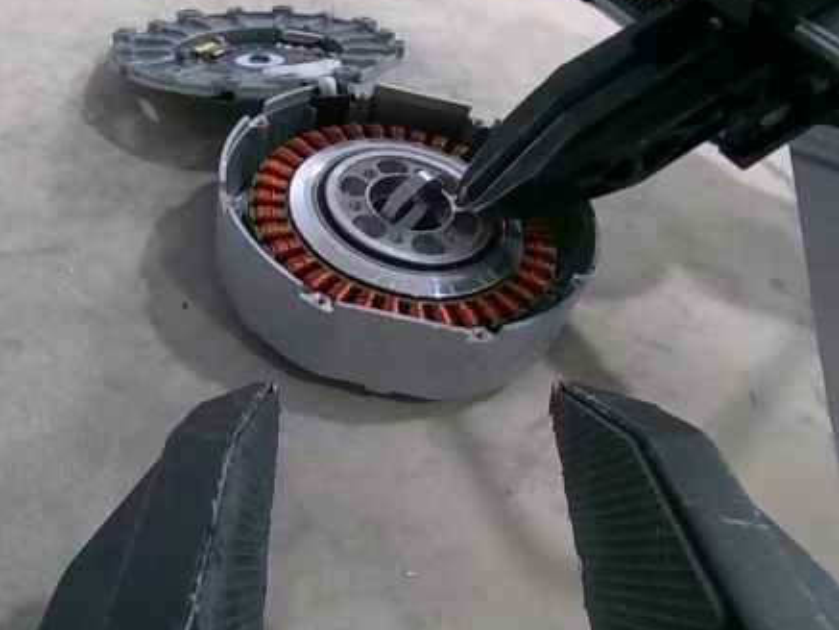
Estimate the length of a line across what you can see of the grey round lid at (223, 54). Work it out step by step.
Physical size ≈ 8.9 cm
Edge pixels: (110, 59), (401, 47)
Apparent size = √((401 - 110)² + (59 - 47)²) = 291 px
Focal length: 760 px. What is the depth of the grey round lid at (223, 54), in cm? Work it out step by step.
Depth = focal length · physical size / apparent size = 760 · 8.9 / 291 = 23.2 cm
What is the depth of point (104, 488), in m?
0.147
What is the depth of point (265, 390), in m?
0.116
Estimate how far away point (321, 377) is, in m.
0.177
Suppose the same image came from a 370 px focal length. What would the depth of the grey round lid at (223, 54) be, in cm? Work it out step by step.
Depth = focal length · physical size / apparent size = 370 · 8.9 / 291 = 11.3 cm
